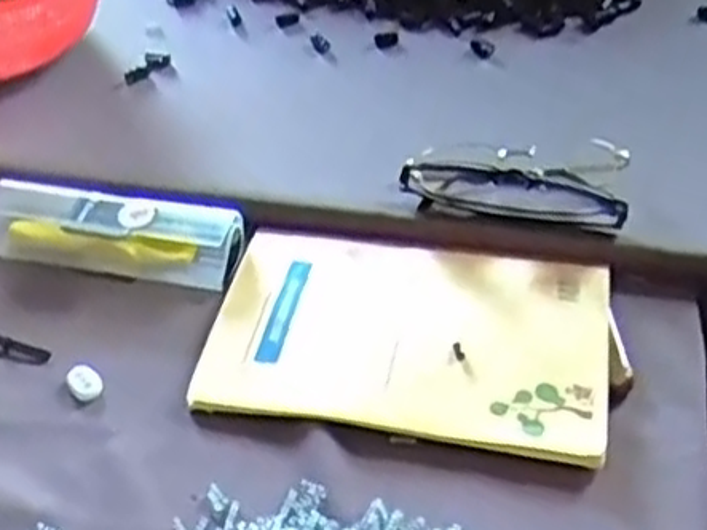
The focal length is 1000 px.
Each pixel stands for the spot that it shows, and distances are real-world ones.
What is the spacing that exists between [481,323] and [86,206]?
0.246 meters

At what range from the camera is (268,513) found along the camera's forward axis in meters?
0.461

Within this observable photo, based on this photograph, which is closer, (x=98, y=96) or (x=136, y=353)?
(x=136, y=353)

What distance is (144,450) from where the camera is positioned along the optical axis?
19.42 inches

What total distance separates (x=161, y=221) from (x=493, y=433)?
0.233 m

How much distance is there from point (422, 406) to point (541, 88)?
0.367 m

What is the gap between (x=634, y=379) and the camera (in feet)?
1.719

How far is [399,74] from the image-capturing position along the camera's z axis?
2.535 ft

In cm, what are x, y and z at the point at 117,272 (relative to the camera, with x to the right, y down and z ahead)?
(-14.2, 0.4, 59.5)

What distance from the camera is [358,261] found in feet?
1.927

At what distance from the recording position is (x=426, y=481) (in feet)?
1.553

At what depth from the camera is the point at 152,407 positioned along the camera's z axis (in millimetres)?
511

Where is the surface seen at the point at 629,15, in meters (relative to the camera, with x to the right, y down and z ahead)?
(0.218, -0.197, 0.791)

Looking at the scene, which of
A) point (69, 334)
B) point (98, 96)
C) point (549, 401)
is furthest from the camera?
point (98, 96)

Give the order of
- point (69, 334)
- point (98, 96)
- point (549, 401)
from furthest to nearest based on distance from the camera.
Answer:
point (98, 96), point (69, 334), point (549, 401)

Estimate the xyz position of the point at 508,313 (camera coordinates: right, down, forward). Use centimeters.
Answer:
(8.4, 2.6, 54.4)

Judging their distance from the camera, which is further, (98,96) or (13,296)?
(98,96)

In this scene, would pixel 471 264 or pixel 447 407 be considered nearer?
pixel 447 407

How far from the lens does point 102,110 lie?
73.2cm

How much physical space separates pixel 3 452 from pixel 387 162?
0.401 metres

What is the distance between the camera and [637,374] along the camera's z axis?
52.8 cm

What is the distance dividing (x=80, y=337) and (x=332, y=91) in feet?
1.050

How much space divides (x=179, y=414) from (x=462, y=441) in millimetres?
144
